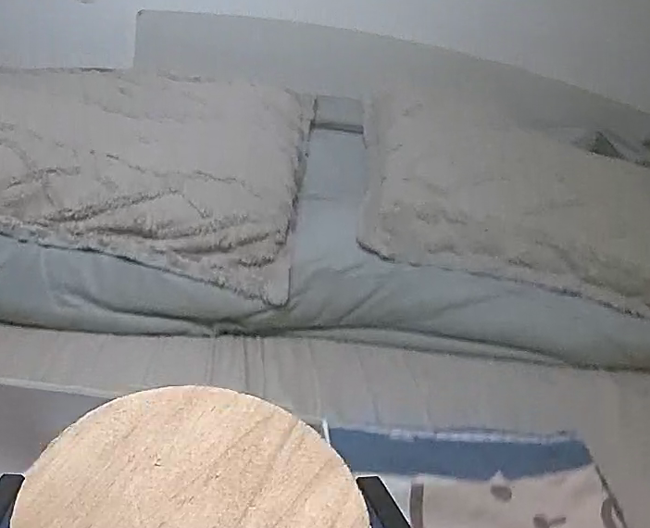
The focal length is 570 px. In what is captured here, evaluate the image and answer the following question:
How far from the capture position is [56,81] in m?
0.881

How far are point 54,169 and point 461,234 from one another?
0.576 metres

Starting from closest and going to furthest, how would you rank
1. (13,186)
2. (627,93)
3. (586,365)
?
(13,186), (586,365), (627,93)

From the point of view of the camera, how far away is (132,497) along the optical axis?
8.8 cm

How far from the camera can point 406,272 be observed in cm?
78.2

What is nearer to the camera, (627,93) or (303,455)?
(303,455)

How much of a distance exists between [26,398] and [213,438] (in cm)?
33.3

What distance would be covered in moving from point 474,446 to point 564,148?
63.6cm

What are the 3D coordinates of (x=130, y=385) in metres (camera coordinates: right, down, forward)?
(-0.211, 0.132, 0.588)

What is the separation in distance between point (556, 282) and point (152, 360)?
580mm

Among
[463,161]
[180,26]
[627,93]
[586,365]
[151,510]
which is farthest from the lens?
[627,93]

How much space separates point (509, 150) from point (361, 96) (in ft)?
1.031

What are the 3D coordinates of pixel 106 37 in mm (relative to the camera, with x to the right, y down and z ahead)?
(-393, -449, 985)

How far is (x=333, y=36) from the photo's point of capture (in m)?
1.032

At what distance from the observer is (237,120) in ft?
2.893

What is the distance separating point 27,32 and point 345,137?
0.651 m

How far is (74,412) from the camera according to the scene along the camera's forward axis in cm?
37.0

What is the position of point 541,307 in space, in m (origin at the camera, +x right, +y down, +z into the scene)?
(0.317, 0.053, 0.789)

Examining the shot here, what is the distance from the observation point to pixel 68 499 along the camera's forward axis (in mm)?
84

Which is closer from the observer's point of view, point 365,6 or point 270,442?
point 270,442

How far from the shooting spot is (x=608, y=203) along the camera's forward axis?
88.6cm

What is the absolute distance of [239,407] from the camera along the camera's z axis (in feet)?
0.347

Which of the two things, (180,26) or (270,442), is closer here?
(270,442)
